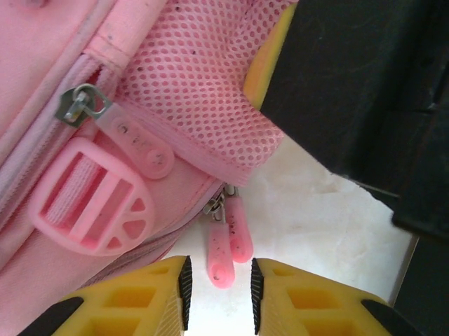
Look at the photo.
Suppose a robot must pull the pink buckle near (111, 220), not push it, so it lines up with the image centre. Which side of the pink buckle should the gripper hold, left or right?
right
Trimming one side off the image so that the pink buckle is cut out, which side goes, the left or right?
left
